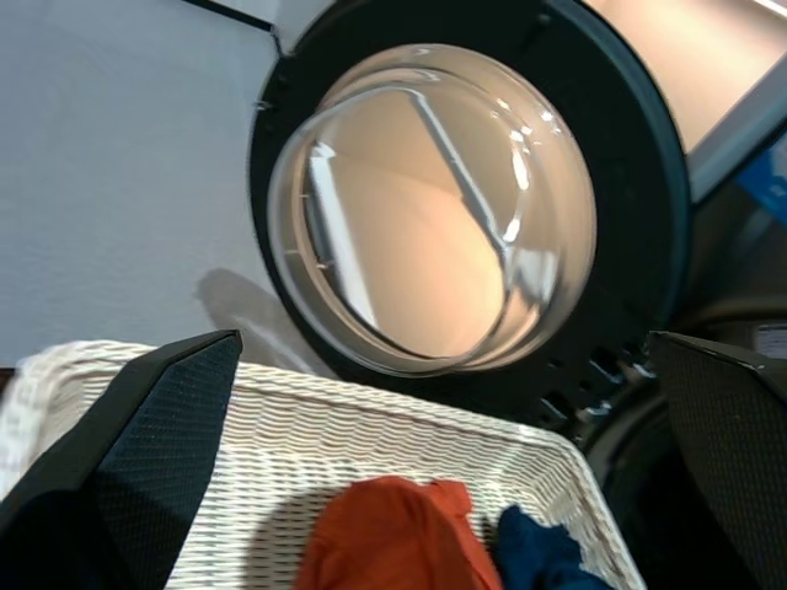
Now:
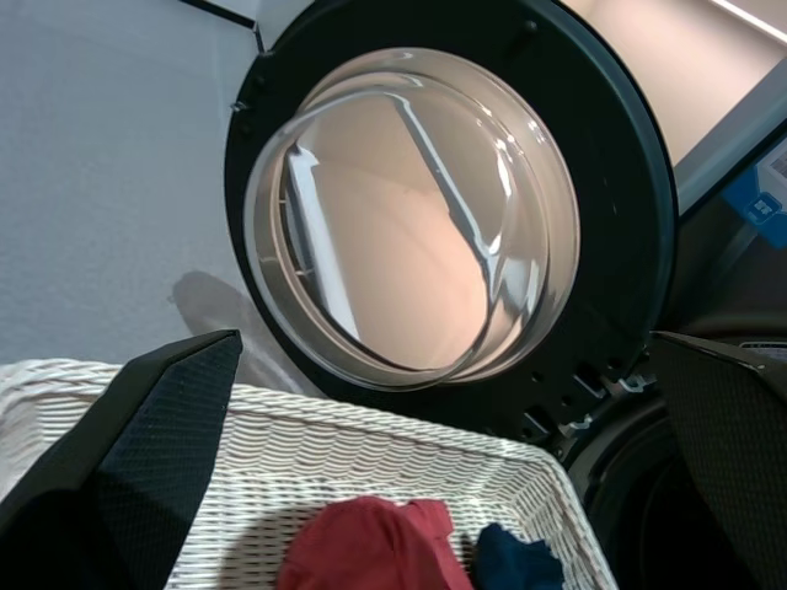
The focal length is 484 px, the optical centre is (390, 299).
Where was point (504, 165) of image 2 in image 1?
[520, 156]
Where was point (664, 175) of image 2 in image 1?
[677, 161]
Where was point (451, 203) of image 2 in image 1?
[467, 194]
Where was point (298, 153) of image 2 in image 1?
[317, 147]
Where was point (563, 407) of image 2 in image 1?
[581, 392]
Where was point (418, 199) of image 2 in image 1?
[436, 192]
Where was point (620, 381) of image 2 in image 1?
[637, 366]
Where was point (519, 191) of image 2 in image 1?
[535, 182]
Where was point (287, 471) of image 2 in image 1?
[312, 451]
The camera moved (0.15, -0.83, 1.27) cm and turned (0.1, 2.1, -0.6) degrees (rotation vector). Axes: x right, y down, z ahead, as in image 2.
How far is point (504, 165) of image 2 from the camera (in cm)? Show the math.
In image 1: (520, 156)
Lens distortion: small
With the camera's turn undone = (520, 156) rotated by (-0.1, -2.1, 0.6) degrees = (503, 159)
Parallax in y = 159 - 165 = -6 px, too small to triangulate
Depth: about 33.9 cm
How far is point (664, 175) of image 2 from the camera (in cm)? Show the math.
In image 1: (677, 161)
Lens distortion: small
With the camera's turn undone = (677, 161) rotated by (-0.1, -2.1, 0.6) degrees = (655, 168)
Parallax in x = 655 - 664 = -9 px, too small to triangulate
Depth: about 31.9 cm
